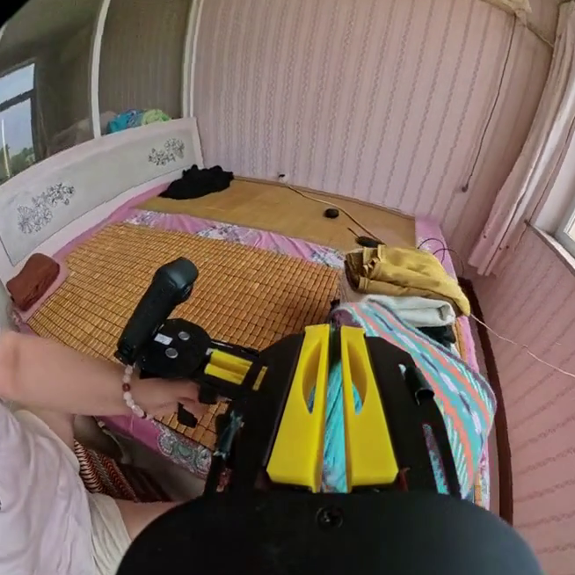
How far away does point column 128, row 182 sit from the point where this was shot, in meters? 1.629 m.
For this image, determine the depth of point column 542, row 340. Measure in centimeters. 87.5 cm.
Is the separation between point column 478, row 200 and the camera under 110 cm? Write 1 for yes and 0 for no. 0
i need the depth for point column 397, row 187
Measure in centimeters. 179.8 cm.
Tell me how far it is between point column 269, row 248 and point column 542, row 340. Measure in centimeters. 161.6 cm.
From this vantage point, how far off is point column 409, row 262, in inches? 24.4 in.
